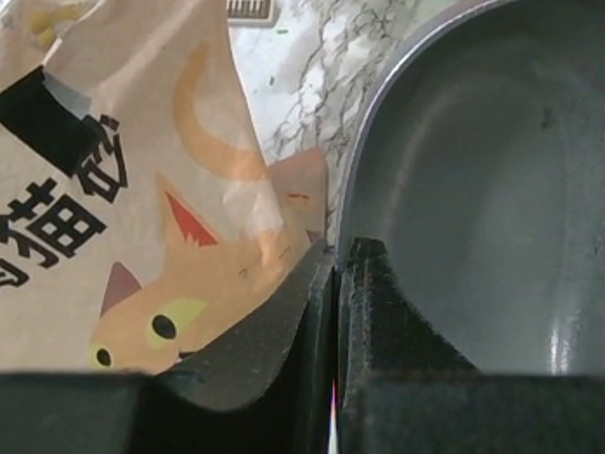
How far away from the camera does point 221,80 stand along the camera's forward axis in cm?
28.3

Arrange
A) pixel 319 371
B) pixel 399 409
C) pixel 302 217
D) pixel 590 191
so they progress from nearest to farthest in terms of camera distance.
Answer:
pixel 399 409
pixel 319 371
pixel 590 191
pixel 302 217

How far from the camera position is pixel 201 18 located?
0.26 metres

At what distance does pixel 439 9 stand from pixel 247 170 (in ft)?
0.68

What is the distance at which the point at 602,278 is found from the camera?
6.03 inches

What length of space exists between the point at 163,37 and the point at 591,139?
16.0cm

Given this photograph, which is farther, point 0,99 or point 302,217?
point 302,217

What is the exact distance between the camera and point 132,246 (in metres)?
0.23

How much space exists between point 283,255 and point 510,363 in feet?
0.44

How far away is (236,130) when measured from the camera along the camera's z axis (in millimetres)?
280

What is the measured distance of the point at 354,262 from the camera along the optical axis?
0.408ft

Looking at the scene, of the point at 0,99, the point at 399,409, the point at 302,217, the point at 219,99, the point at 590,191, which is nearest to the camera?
the point at 399,409

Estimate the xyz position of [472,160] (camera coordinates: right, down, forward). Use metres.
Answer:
(0.039, -0.015, 0.153)

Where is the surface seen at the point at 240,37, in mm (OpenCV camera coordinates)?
(-42, -128, 456)

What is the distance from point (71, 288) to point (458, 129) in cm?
14.6

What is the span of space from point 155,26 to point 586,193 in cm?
16.3

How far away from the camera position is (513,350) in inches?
6.50

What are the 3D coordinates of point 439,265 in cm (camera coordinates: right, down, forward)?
(3.3, 0.9, 16.2)

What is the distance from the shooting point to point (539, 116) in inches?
5.74

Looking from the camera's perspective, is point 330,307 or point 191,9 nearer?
point 330,307

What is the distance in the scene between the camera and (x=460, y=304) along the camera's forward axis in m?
0.16

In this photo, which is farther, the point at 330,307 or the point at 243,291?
the point at 243,291

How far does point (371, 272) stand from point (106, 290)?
14.4cm
